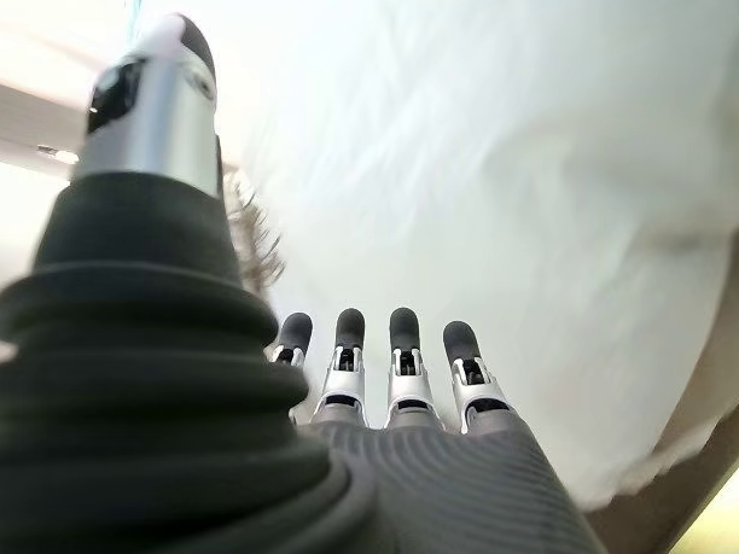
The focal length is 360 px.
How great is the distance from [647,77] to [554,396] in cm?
20.9

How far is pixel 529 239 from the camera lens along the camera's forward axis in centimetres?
24.7

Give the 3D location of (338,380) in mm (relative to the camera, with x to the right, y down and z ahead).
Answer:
(-11, 36, 123)

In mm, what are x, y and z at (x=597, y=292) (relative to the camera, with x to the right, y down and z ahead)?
(141, 10, 233)

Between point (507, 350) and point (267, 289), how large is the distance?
66.9 cm

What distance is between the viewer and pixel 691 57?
8.72 inches

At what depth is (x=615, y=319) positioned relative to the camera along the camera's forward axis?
236 millimetres

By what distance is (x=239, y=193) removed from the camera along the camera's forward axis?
129.9 centimetres

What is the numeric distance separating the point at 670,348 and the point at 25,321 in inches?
12.43

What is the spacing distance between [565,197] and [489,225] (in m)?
0.048

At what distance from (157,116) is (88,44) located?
2.804 metres

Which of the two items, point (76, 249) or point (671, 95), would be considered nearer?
point (76, 249)

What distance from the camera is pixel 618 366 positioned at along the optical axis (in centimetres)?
24.3

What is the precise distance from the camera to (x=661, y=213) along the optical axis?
23.3 centimetres

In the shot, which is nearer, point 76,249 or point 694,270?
point 76,249

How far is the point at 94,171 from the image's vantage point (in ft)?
0.196

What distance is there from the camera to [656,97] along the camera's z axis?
0.746ft

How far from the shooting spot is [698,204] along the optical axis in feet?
0.774

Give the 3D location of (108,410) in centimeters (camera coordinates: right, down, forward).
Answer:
(-3.4, 1.7, 4.3)

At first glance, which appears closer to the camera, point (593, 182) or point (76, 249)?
point (76, 249)

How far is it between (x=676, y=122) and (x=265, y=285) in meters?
0.779
